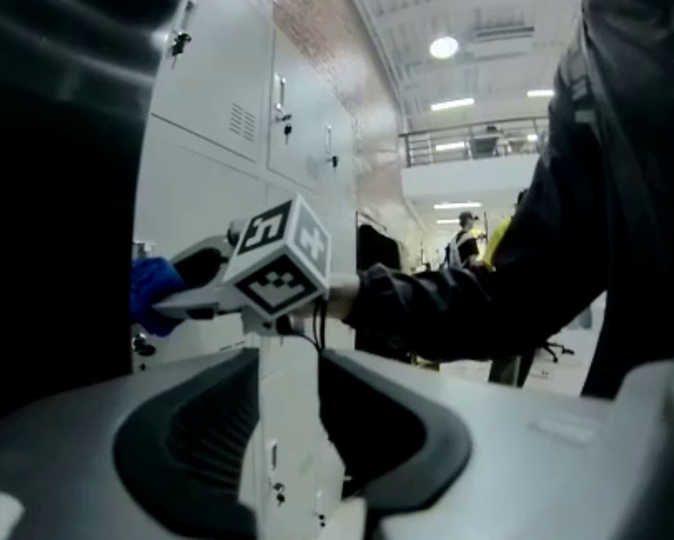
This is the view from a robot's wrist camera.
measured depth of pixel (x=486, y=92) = 349.0 centimetres
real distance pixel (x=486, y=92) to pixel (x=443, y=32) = 130.9 centimetres
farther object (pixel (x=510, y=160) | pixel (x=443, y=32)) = Pixel (x=510, y=160)
